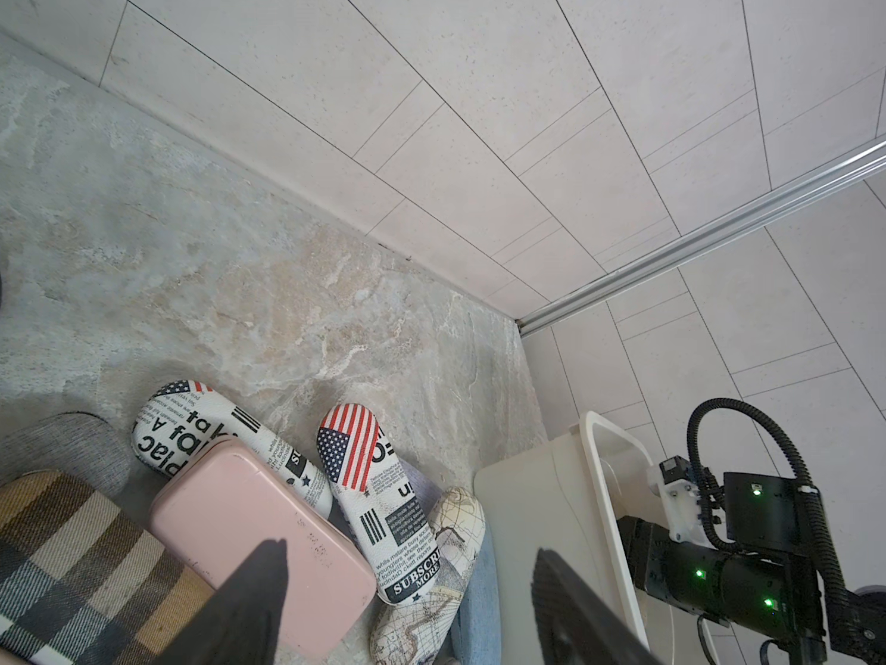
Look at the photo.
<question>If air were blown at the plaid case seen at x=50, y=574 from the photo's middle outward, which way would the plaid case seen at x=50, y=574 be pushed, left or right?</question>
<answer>Left</answer>
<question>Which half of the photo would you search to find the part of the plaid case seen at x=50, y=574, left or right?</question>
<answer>Left</answer>
